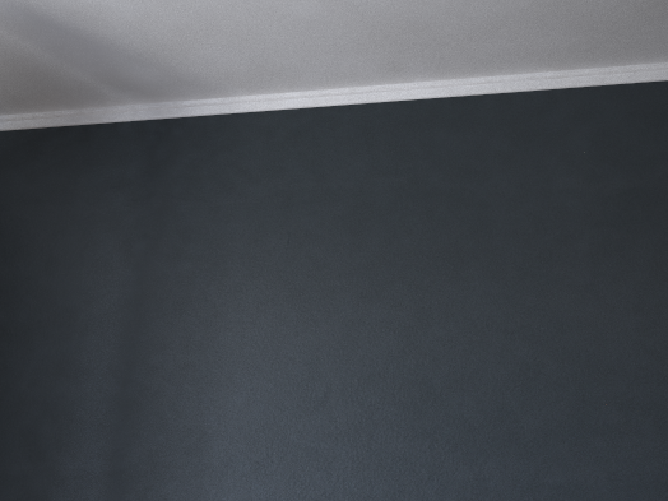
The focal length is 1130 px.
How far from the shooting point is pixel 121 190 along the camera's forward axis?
12.5 feet

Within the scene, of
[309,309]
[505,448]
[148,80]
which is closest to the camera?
[505,448]

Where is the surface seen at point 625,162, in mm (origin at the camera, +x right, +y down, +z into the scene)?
(881, -267, 3514)

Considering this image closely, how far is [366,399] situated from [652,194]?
1.05 metres

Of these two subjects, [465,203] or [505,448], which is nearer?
[505,448]

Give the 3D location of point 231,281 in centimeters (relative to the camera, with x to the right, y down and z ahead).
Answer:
(-33, 10, 359)

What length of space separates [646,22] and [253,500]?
1.82 m

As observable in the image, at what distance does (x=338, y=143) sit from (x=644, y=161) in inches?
37.5

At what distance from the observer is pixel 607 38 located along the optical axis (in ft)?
11.5

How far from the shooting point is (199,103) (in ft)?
12.7

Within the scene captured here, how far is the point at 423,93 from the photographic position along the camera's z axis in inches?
147

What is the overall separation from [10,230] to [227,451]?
3.73 ft

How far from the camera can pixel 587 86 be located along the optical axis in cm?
364

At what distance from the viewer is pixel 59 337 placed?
142 inches

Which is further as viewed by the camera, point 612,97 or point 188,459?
point 612,97

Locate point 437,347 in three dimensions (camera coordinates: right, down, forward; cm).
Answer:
(31, 29, 338)

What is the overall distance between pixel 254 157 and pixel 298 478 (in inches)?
43.2

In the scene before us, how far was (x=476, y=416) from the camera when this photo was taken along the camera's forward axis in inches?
129

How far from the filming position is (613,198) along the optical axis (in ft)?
11.4

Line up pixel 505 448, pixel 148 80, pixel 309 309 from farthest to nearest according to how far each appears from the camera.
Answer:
1. pixel 148 80
2. pixel 309 309
3. pixel 505 448

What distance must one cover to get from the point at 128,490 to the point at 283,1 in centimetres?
153

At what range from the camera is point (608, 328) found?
3.31 metres
